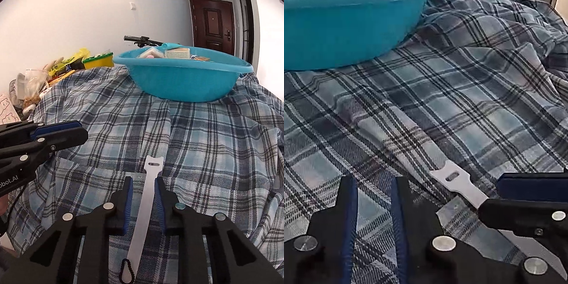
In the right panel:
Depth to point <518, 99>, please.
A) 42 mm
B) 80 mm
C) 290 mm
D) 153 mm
C
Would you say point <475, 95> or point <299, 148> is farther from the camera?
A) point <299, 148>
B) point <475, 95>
B
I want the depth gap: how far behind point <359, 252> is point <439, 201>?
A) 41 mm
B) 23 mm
A
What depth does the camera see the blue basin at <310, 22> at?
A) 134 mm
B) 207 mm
B
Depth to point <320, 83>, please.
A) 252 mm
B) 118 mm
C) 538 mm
A
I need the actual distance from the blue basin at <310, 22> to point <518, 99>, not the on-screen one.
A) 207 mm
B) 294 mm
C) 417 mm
A
